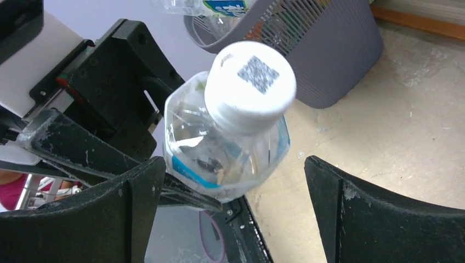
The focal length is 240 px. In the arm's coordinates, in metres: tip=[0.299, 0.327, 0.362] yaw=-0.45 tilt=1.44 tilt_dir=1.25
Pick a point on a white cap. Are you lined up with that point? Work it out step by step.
White cap: at (250, 81)
Where the gripper would land if lowered straight down: (234, 159)
Gap right in the image ≈ 0.048 m
Gap up in the image ≈ 0.010 m
Image right, in the arm's axes = (cos(yaw), sin(yaw)) = (cos(-0.45), sin(-0.45)) = (0.900, -0.435)
Image up, in the arm's axes = (-sin(yaw), cos(yaw)) = (0.435, 0.900)
Move = gap right × image right + gap up × image up = 0.048 × (0.900, -0.435) + 0.010 × (0.435, 0.900) = (0.048, -0.012) m
New position = tip + move = (0.299, 0.327) + (0.048, -0.012) = (0.347, 0.315) m
Distance to move = √(0.048² + (-0.012)²) = 0.049 m
Lined up (within 0.02 m)? 0.049 ≥ 0.02, so no
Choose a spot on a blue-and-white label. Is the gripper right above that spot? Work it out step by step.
Blue-and-white label: at (228, 11)
Where the gripper would land if lowered straight down: (234, 159)
Gap right in the image ≈ -0.043 m
Gap up in the image ≈ 0.226 m
Image right, in the arm's axes = (cos(yaw), sin(yaw)) = (cos(-0.45), sin(-0.45)) = (0.900, -0.435)
Image up, in the arm's axes = (-sin(yaw), cos(yaw)) = (0.435, 0.900)
Move = gap right × image right + gap up × image up = -0.043 × (0.900, -0.435) + 0.226 × (0.435, 0.900) = (0.060, 0.222) m
New position = tip + move = (0.299, 0.327) + (0.060, 0.222) = (0.359, 0.549) m
Distance to move = √(0.060² + 0.222²) = 0.230 m
Lined up (within 0.02 m)? 0.230 ≥ 0.02, so no
